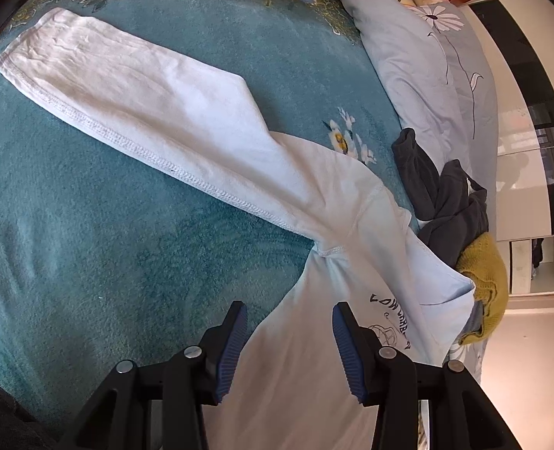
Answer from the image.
Q1. how far away is pixel (365, 176) from the camera in this shot
Use a full sentence.
A1. By my estimate, pixel (365, 176) is 25.6 cm from the camera.

Q2. how far apart pixel (304, 94) and pixel (259, 445)
Use a full sentence.
A2. The estimated distance from pixel (259, 445) to pixel (304, 94) is 35.4 cm.

Q3. Which is nearer to us in this shot, pixel (391, 204) or pixel (374, 121)? Use a full sentence.
A3. Between pixel (391, 204) and pixel (374, 121), the one closer to the camera is pixel (391, 204).

Q4. I need to know which is nearer the camera, pixel (304, 94) or pixel (225, 98). Use a full sentence.
A4. From the camera's viewpoint, the closer of pixel (304, 94) and pixel (225, 98) is pixel (225, 98).

